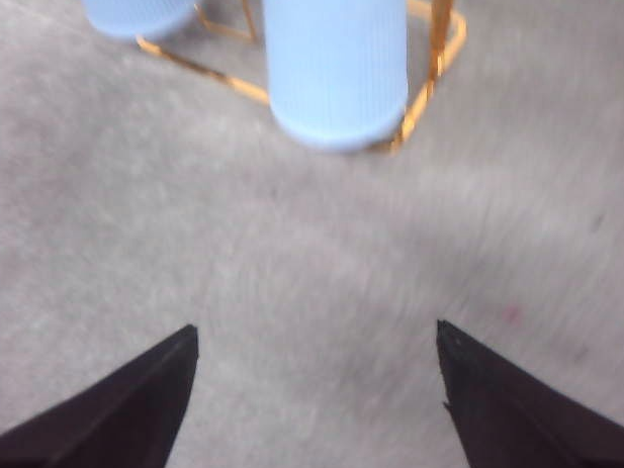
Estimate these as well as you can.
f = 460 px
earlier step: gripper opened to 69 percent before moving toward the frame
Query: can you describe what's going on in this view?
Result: two dark gripper fingers reach in from the bottom corners over a mottled grey surface. at the top there are light blue, ribbed, cup-like objects by a gold-coloured wire frame. most of the surface in between is empty.
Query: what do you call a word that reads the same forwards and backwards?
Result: it's called a palindrome, like 'level'.
Query: How far off is the spot at pixel (194,263) from whoever took this picture? A rough figure will do.
Result: approximately 283 mm
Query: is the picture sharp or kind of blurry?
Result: kind of blurry
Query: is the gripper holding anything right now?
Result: no, the gripper's fingers are apart with nothing between them.
Query: When you look at this photo, can you tell me which of the two, the spot at pixel (455,151) or the spot at pixel (414,381), is positioned farther away from the camera that took it?
Result: the spot at pixel (455,151)
Query: Figure out whether the rack at (428,83) or the cup at (336,64) is nearer the camera.
Result: the cup
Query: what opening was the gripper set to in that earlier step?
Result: 69 percent
